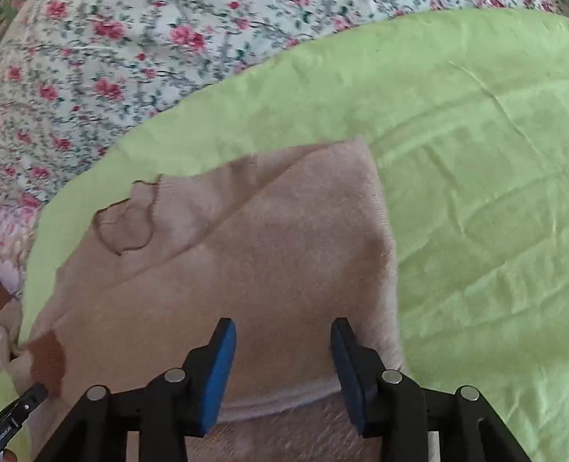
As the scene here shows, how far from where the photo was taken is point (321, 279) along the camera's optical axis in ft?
0.474

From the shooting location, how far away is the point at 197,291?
7.39 inches

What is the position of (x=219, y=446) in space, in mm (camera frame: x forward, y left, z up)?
(114, 37, -121)

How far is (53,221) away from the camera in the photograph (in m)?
0.391

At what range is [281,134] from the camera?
23.6 centimetres

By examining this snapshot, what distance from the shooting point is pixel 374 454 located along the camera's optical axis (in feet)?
0.259

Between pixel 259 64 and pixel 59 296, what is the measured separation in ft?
1.189

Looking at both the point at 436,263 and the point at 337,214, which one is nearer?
the point at 436,263

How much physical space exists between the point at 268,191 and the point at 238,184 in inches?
1.67

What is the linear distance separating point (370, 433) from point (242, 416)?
0.083 m

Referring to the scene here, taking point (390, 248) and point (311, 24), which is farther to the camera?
point (311, 24)

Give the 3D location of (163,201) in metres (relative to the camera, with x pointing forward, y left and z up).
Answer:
(0.241, 0.115, 0.030)

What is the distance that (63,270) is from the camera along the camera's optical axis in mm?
248

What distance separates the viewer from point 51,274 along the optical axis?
327 millimetres

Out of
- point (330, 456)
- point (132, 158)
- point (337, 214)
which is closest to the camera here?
point (330, 456)

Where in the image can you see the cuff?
(48, 357)

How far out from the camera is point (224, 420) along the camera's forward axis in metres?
0.119
